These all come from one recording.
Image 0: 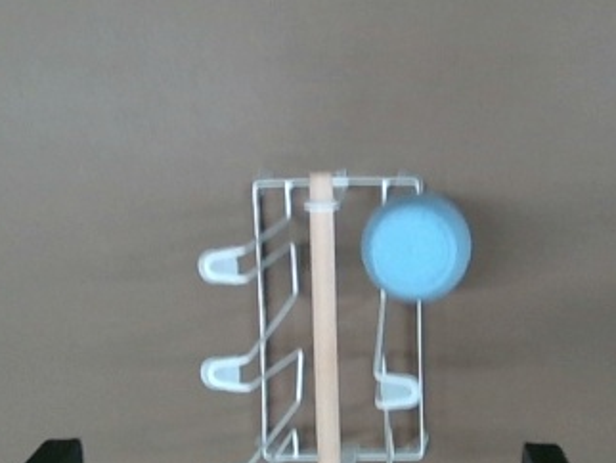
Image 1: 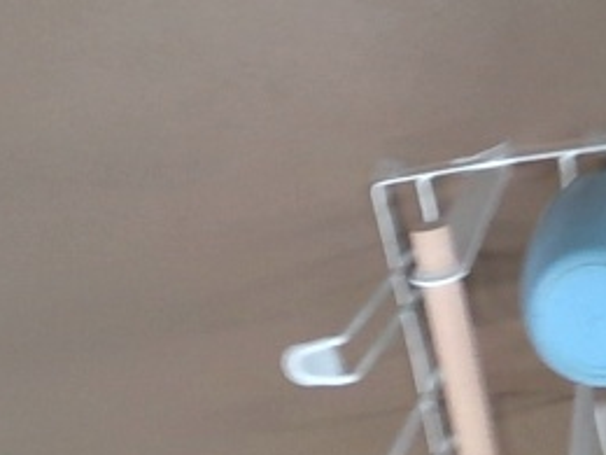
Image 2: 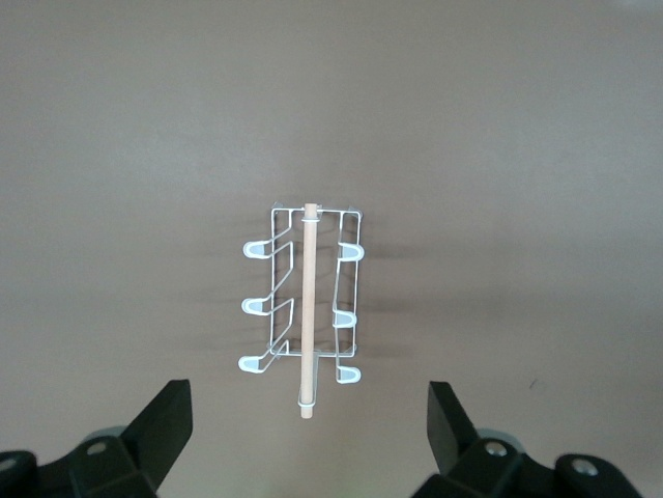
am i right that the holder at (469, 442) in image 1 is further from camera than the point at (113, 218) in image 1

No.

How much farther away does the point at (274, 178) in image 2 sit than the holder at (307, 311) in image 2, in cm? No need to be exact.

15 centimetres.

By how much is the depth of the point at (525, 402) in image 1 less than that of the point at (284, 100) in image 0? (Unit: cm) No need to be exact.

8 centimetres.

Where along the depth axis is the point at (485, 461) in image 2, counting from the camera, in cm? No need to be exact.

10 centimetres.

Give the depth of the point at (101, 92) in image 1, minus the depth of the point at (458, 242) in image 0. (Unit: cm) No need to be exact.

10 centimetres.

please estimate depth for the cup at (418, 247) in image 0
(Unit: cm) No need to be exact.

44 centimetres.

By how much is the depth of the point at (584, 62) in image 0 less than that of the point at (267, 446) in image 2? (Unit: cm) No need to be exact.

10 centimetres.

